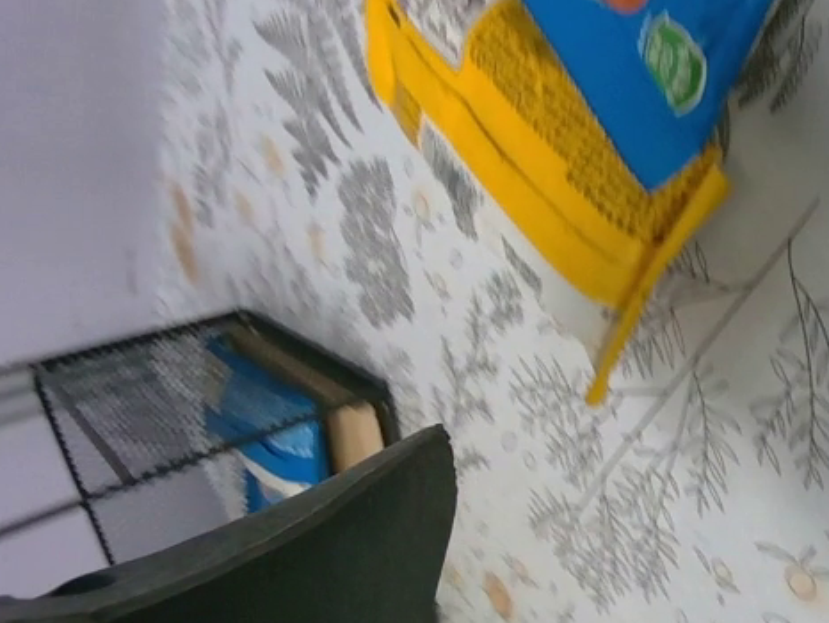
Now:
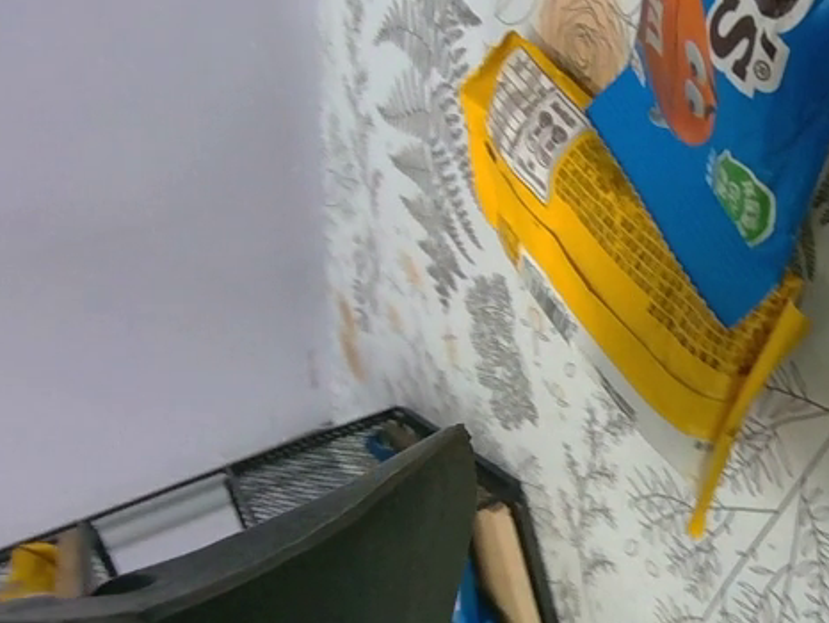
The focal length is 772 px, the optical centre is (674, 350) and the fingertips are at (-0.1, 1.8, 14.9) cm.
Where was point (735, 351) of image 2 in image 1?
[652, 218]
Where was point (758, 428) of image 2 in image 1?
[655, 310]
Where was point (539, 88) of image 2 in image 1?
out of view
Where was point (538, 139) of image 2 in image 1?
[452, 2]
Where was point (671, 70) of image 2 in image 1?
out of view
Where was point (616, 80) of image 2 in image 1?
out of view
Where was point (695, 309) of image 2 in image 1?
[615, 175]
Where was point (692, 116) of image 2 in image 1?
out of view
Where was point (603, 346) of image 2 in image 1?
[513, 215]
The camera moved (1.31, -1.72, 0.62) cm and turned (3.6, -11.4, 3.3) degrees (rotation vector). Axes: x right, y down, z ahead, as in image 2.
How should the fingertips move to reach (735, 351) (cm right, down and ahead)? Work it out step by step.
Same point in image 1: (652, 218)
Lens distortion: small
Corrected for the turn = (652, 218) rotated by (-3.6, 11.4, -3.3) degrees = (800, 263)
Parallax in y = 263 - 351 = -88 px
Pixels from centre = 263 - 350 = -87 px
Depth = (focal length × move down - pixels from centre × move ahead) / parallax = (772 × (-1.72) - (-87) × 0.62) / (-88) = (-1327.84 - (-53.94)) / (-88) = -1273.9 / (-88) = 14.5 cm
Right of the camera = (x - centre x) × depth / focal length = (735 - 674) × 14.5 / 772 = 1.1 cm
Down from the camera = (y - centre y) × depth / focal length = (351 - 350) × 14.5 / 772 = 0.0 cm
From the fingertips = (right, down, depth) - fingertips = (1.1, 0.0, 14.5) - (-0.1, 1.8, 14.9) = (1.2, -1.8, -0.4) cm
Would closing now pinch that exact spot? maybe
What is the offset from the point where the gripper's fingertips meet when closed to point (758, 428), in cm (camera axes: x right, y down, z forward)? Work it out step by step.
Same point in image 1: (655, 310)
Lens distortion: small
Corrected for the turn = (655, 310) rotated by (-3.6, 11.4, -3.3) degrees = (809, 355)
Parallax in y = 355 - 428 = -73 px
Pixels from centre = 355 - 350 = 5 px
Depth = (focal length × move down - pixels from centre × move ahead) / parallax = (772 × (-1.72) - 5 × 0.62) / (-73) = (-1327.84 - 3.1) / (-73) = -1330.94 / (-73) = 18.2 cm
Right of the camera = (x - centre x) × depth / focal length = (758 - 674) × 18.2 / 772 = 2.0 cm
Down from the camera = (y - centre y) × depth / focal length = (428 - 350) × 18.2 / 772 = 1.8 cm
From the fingertips = (right, down, depth) - fingertips = (2.0, 1.8, 18.2) - (-0.1, 1.8, 14.9) = (2.1, 0.0, 3.3) cm
Would closing now pinch that exact spot? no
